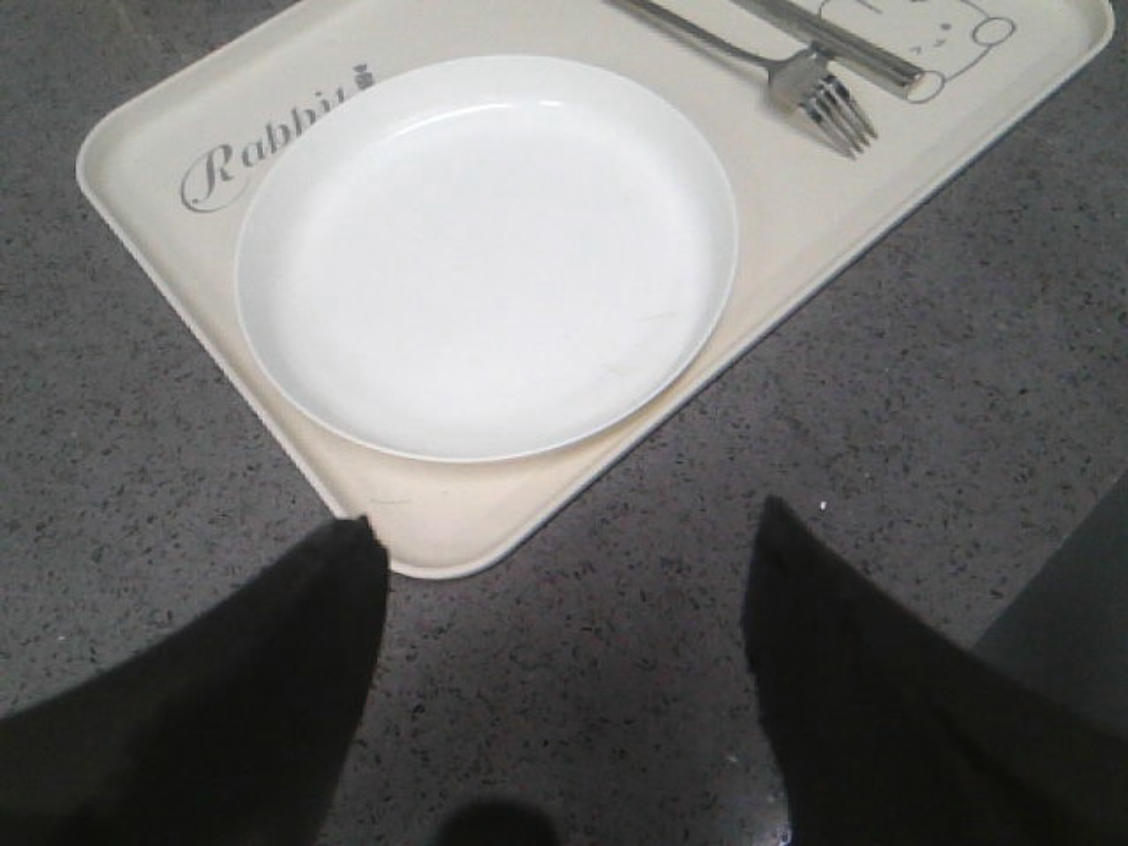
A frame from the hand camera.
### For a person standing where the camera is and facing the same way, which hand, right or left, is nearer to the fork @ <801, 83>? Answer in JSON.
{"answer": "right"}

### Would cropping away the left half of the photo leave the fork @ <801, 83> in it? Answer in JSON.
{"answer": "yes"}

